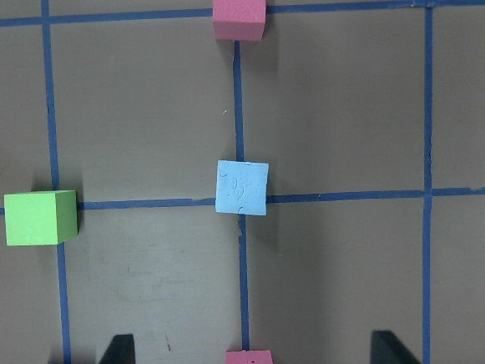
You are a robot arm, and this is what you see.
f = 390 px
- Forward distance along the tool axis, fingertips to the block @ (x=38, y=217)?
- 29.7 centimeters.
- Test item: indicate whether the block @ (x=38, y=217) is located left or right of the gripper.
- Left.
